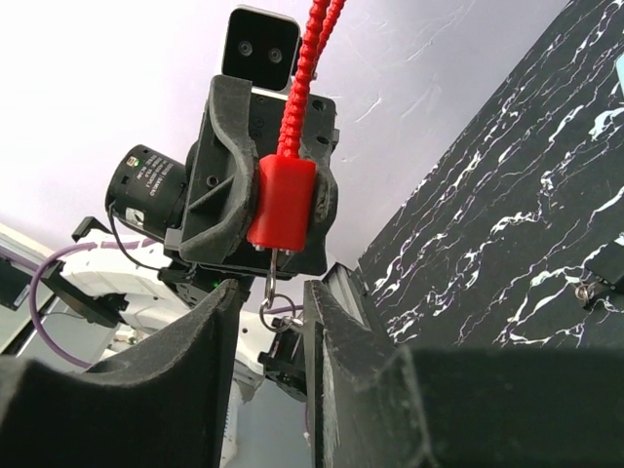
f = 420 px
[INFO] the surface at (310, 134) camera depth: 211 mm.
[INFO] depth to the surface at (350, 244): 829 mm.
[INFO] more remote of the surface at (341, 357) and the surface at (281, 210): The surface at (281, 210).
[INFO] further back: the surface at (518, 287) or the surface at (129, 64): The surface at (129, 64).
